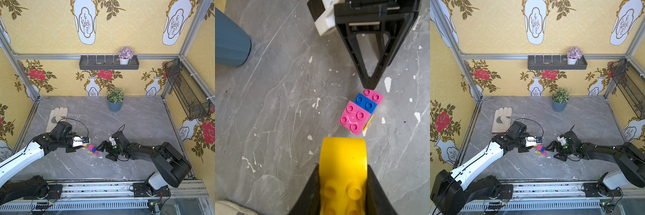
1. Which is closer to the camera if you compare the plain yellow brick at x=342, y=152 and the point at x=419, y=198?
plain yellow brick at x=342, y=152
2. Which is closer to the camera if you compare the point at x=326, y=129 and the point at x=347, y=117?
point at x=347, y=117
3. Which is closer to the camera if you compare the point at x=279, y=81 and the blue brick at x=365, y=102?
blue brick at x=365, y=102
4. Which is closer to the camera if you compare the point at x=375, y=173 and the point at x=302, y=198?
point at x=302, y=198
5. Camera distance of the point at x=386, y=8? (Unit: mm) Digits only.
94
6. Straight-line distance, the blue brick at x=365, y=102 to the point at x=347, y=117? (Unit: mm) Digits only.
32
